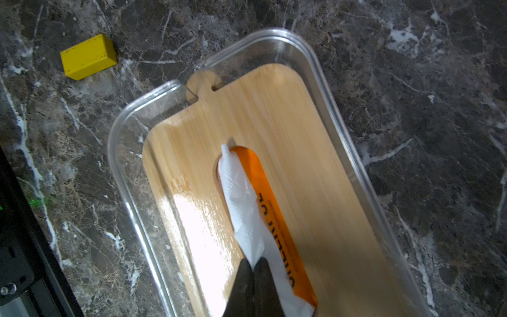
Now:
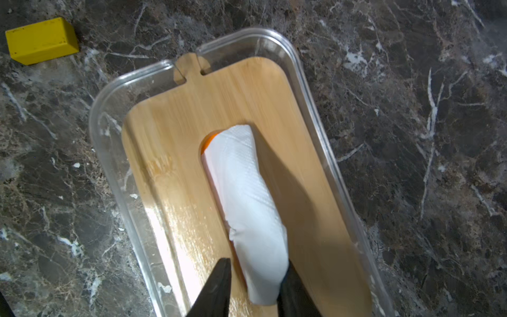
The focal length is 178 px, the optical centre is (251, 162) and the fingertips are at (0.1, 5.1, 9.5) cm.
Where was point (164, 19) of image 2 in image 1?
[189, 21]
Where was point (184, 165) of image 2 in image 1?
[200, 184]
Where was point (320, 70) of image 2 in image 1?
[357, 55]
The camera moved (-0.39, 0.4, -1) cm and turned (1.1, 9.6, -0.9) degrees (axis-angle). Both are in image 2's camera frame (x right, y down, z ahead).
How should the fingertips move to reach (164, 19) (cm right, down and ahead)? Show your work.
Match in image 1: (189, 21)
Lens distortion: small
Corrected for the turn = (189, 21) rotated by (-1.1, -9.6, 0.9) degrees = (157, 15)
Disparity in x = 157 - 164 = -7 px, too small to triangulate
Depth ~ 20.5 cm
Right of the camera ~ -10.0 cm
Down from the camera ~ -15.5 cm
From the fingertips = (right, down, depth) - fingertips = (-10.0, -15.5, 20.5) - (0.1, 5.1, 9.5) = (-10.1, -20.6, 11.0) cm
Would closing now pinch that exact spot? no
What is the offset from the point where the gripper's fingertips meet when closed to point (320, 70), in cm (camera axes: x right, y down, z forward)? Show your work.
Match in image 1: (357, 55)
Lens distortion: small
Corrected for the turn = (357, 55) rotated by (-1.1, -9.6, 0.9) degrees = (321, 69)
Disparity in x = 321 - 320 = 1 px, too small to triangulate
Depth ~ 21.1 cm
Right of the camera ~ 8.3 cm
Down from the camera ~ -10.3 cm
From the fingertips = (right, down, depth) - fingertips = (8.3, -10.3, 21.1) - (0.1, 5.1, 9.5) = (8.2, -15.4, 11.6) cm
Would closing now pinch that exact spot? no
